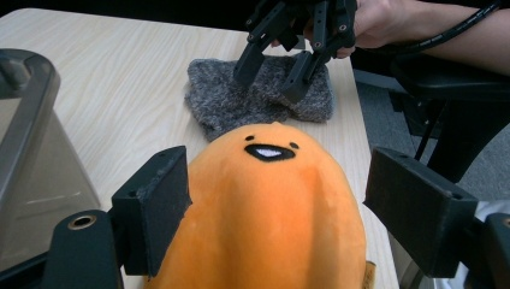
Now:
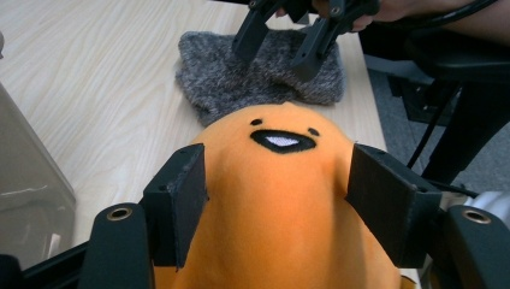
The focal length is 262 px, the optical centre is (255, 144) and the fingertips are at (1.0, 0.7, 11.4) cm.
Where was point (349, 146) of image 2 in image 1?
[325, 157]
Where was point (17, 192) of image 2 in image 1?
[50, 198]
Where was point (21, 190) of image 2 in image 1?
[54, 197]
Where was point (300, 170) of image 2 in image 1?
[280, 173]
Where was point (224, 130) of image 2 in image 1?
[224, 144]
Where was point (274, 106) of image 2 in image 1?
[265, 125]
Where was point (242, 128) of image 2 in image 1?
[238, 142]
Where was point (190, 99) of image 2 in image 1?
[197, 118]
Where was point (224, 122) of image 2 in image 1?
[225, 138]
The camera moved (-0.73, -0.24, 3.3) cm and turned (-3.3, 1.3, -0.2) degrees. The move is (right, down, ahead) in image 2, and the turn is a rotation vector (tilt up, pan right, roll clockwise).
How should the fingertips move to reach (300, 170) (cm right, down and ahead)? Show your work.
Match in image 1: (280, 173)
Lens distortion: small
With the camera's turn undone = (280, 173) rotated by (3.3, -1.3, 0.2) degrees = (274, 158)
Shift in x = 274 - 300 = -26 px
Pixels from centre = 274 - 255 = 19 px
Depth = (focal length * move right - pixels from centre * move ahead) / shift = (262 * (-0.73) - 19 * 3.3) / (-26) = (-191.26 - 62.7) / (-26) = -253.96 / (-26) = 9.8 cm
Right of the camera = (x - centre x) * depth / focal length = (300 - 255) * 9.8 / 262 = 1.7 cm
Down from the camera = (y - centre y) * depth / focal length = (170 - 144) * 9.8 / 262 = 1.0 cm
Offset = (right, down, depth) - fingertips = (1.7, 1.0, 9.8) - (1.0, 0.7, 11.4) = (0.7, 0.3, -1.6) cm
Would the fingertips close on that exact spot? yes
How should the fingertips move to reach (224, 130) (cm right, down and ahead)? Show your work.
Match in image 1: (224, 144)
Lens distortion: small
With the camera's turn undone = (224, 144) rotated by (3.3, -1.3, 0.2) degrees = (218, 129)
Shift in x = 218 - 224 = -6 px, too small to triangulate
Depth: about 10.9 cm
Right of the camera = (x - centre x) * depth / focal length = (224 - 255) * 10.9 / 262 = -1.3 cm
Down from the camera = (y - centre y) * depth / focal length = (130 - 144) * 10.9 / 262 = -0.6 cm
Offset = (right, down, depth) - fingertips = (-1.3, -0.6, 10.9) - (1.0, 0.7, 11.4) = (-2.3, -1.3, -0.5) cm
Would the fingertips close on that exact spot? maybe
